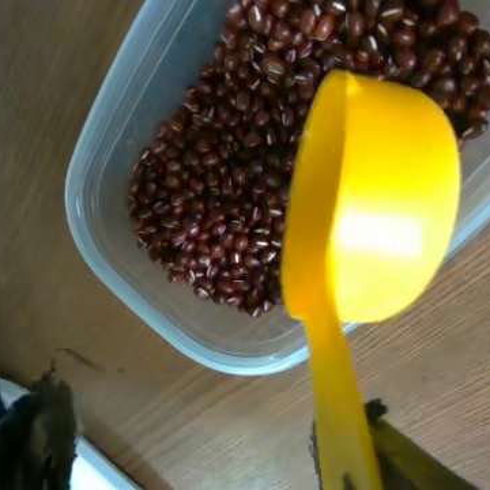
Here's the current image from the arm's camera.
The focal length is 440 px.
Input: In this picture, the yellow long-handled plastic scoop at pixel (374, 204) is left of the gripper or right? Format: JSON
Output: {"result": "right"}
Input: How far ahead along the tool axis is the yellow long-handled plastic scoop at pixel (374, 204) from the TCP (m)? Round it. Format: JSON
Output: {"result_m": 0.02}
